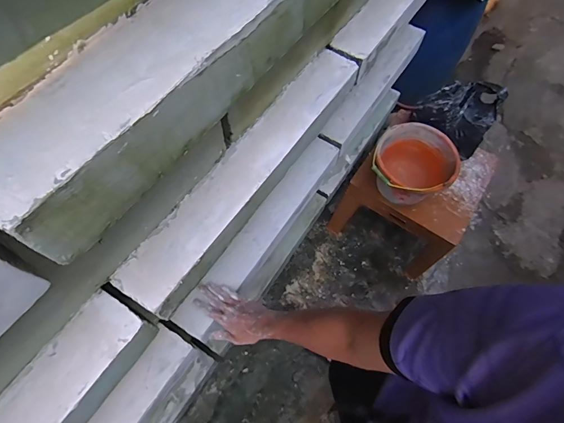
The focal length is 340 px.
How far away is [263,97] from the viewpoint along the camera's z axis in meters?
0.614

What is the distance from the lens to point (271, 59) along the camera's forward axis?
0.385 m

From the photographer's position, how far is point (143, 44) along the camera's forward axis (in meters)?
0.298

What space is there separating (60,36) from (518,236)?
1.936m

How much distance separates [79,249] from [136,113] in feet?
0.396

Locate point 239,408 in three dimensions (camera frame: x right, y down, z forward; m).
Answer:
(-0.160, 0.762, 1.335)

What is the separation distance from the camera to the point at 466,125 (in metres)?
1.224

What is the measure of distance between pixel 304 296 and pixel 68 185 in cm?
137.7

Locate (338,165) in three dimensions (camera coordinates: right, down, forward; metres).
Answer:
(0.210, -0.171, 1.257)

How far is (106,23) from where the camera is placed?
0.300 metres

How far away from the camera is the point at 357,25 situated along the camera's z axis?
758mm

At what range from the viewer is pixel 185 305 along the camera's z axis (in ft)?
2.452

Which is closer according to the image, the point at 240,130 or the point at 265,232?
the point at 240,130

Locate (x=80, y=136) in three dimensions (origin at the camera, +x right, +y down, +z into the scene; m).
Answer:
(-0.145, -0.055, 0.255)

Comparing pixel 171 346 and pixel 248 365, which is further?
pixel 248 365

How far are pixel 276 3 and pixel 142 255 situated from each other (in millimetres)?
373

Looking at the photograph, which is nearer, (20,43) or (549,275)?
(20,43)

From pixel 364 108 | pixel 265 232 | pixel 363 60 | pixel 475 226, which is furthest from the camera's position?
pixel 475 226

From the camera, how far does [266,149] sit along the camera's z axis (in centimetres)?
60.5

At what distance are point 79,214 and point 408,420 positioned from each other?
0.457 m

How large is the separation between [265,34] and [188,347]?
0.612 m

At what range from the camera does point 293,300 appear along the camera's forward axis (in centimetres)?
152.6

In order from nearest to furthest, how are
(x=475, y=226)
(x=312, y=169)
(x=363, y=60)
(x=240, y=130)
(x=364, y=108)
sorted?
(x=240, y=130), (x=363, y=60), (x=312, y=169), (x=364, y=108), (x=475, y=226)
